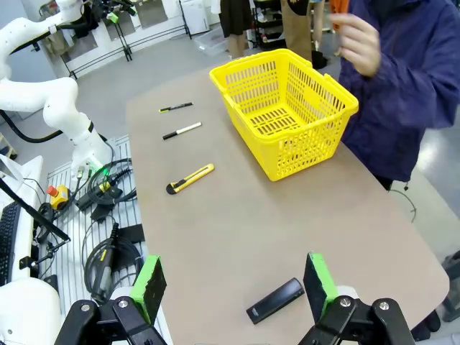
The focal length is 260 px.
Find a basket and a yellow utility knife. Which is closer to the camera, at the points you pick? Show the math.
Basket: pixel (290, 111), depth ≈ 80.3 cm
Yellow utility knife: pixel (175, 187), depth ≈ 68.7 cm
Compare the depths: 68.7 < 80.3
Closer: yellow utility knife
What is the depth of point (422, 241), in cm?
47.8
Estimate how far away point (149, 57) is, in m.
3.56
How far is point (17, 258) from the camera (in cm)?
71.4
